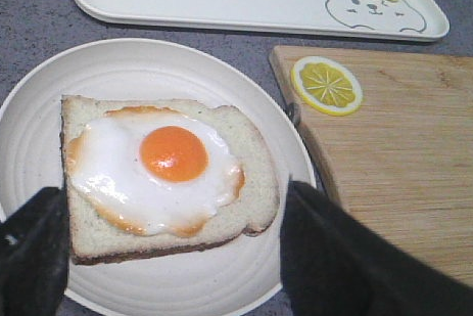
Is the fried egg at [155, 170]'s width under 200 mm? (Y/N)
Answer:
Y
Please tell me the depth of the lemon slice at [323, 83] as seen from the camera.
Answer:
Approximately 393 mm
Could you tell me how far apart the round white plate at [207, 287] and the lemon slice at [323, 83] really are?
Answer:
Approximately 191 mm
